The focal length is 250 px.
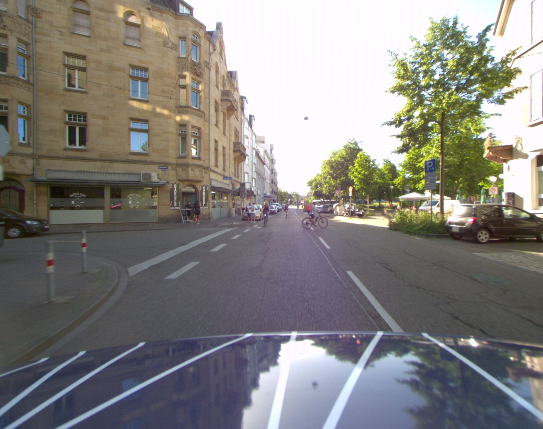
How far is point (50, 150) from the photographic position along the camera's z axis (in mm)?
17575

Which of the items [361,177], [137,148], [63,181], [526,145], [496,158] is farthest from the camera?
[361,177]

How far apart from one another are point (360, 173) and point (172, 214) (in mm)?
20096

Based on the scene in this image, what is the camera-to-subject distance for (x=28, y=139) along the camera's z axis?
17.1m

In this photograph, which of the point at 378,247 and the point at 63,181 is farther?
the point at 63,181

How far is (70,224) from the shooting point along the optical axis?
18.1 m

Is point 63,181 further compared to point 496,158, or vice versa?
point 63,181

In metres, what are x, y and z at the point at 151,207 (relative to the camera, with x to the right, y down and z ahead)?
(-10.44, -0.64, 23.52)

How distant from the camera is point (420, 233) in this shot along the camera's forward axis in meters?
11.3

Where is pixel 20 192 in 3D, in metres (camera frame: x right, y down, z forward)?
(-15.54, -1.41, 17.44)

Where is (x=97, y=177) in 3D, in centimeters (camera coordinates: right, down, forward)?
(-1165, -256, 1836)

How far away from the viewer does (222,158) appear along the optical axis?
26547 mm

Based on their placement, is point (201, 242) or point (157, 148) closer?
point (201, 242)

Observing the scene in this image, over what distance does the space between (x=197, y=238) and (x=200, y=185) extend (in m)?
9.78

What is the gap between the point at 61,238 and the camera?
14.6 m

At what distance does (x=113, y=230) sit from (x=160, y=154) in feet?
20.1

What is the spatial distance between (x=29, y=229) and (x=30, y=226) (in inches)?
5.4

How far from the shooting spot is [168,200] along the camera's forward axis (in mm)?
19868

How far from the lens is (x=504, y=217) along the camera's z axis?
8.56m

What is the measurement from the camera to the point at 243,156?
110 ft

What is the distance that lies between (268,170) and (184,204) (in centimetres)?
5471

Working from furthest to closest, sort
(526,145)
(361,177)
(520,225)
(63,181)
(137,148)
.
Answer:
(361,177), (137,148), (63,181), (526,145), (520,225)

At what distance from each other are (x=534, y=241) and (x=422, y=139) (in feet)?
22.4
